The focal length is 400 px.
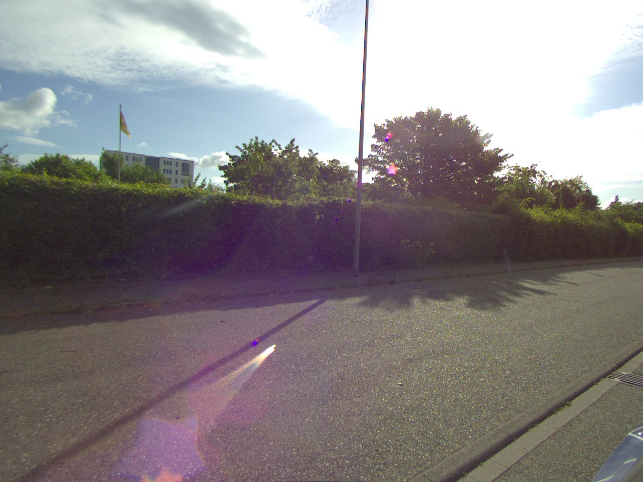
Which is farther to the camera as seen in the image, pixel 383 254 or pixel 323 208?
pixel 383 254

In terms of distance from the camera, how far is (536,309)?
7930 millimetres

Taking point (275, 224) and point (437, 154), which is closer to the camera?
point (275, 224)

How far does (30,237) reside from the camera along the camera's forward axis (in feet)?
22.3

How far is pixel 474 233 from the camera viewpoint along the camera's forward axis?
52.3ft

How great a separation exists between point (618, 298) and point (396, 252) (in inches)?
232

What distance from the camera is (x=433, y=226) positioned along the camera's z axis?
1405 centimetres

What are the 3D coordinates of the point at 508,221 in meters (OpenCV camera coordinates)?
(8.46, -0.83, 18.00)

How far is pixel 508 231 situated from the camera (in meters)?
17.9

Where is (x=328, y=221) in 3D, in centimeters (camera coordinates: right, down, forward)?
(20, -52, 1103)

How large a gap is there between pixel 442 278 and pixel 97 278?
8741mm

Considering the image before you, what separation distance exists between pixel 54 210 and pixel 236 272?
3.77 m

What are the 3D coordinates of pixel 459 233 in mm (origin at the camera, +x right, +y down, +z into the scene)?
(5328, -275, 15374)

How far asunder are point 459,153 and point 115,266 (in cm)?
2189

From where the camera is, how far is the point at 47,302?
238 inches

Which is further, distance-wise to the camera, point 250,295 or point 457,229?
point 457,229

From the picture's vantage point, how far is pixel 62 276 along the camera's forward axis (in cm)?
710

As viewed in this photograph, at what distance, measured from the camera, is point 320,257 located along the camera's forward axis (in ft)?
36.7

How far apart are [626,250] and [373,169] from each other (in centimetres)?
1924

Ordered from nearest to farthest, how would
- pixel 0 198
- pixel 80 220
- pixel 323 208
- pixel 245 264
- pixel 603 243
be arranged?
pixel 0 198 < pixel 80 220 < pixel 245 264 < pixel 323 208 < pixel 603 243

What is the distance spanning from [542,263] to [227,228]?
14445 mm

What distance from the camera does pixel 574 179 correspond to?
32669mm

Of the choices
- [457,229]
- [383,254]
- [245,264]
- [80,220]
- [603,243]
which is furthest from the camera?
[603,243]
